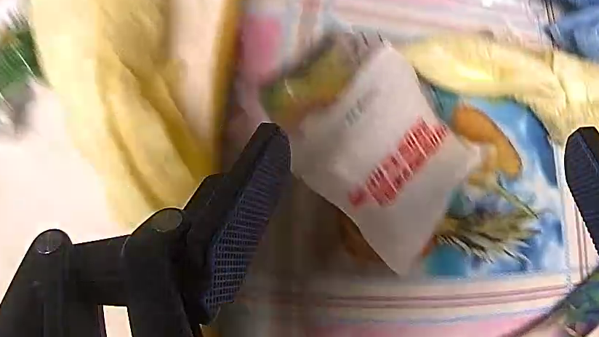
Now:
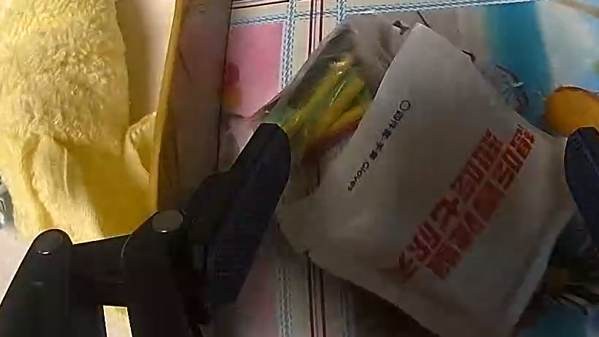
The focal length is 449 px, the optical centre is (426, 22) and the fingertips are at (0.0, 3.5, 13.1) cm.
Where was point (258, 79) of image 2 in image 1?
[259, 53]
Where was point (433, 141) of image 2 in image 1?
[386, 119]
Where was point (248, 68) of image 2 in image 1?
[252, 43]
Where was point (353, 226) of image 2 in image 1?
[332, 163]
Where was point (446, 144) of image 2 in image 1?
[395, 122]
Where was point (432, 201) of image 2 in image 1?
[383, 155]
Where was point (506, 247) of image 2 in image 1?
[423, 195]
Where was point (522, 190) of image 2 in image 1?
[435, 161]
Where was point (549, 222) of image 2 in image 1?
[450, 185]
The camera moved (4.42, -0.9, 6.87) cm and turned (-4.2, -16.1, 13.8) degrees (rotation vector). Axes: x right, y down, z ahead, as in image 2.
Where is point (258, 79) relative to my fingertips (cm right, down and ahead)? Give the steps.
Match in image 1: (259, 53)
Lens distortion: small
With the camera's turn undone = (259, 53) rotated by (4.2, 16.1, -13.8) degrees = (399, 41)
Disparity in x = 399 − 258 = 141 px
Pixels from centre = 399 − 426 = -27 px
Depth = (focal length × move right − pixels from centre × move ahead) ÷ disparity = (449 × 4.42 − (-27) × 6.87) ÷ 141 = (1984.58 − (-185.49)) ÷ 141 = 2170.07 ÷ 141 = 15.4 cm
Right of the camera ≈ -6.1 cm
Down from the camera ≈ 2.0 cm
From the fingertips = (right, down, depth) − fingertips = (-6.1, 2.0, 15.4) − (0.0, 3.5, 13.1) = (-6.1, -1.5, 2.3) cm
Is that point where the fingertips would close? no
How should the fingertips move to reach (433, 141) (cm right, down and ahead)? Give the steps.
Match in image 1: (386, 119)
Lens distortion: small
With the camera's turn undone = (386, 119) rotated by (4.2, 16.1, -13.8) degrees = (533, 78)
Disparity in x = 533 − 433 = 100 px
Pixels from centre = 533 − 426 = 107 px
Depth = (focal length × move right − pixels from centre × move ahead) ÷ disparity = (449 × 4.42 − 107 × 6.87) ÷ 100 = (1984.58 − 735.09) ÷ 100 = 1249.49 ÷ 100 = 12.5 cm
Right of the camera = (x − centre x) × depth ÷ focal length = (433 − 426) × 12.5 ÷ 449 = 0.2 cm
Down from the camera = (y − centre y) × depth ÷ focal length = (141 − 22) × 12.5 ÷ 449 = 3.3 cm
From the fingertips = (right, down, depth) − fingertips = (0.2, 3.3, 12.5) − (0.0, 3.5, 13.1) = (0.2, -0.2, -0.6) cm
Is that point where the fingertips would close? yes
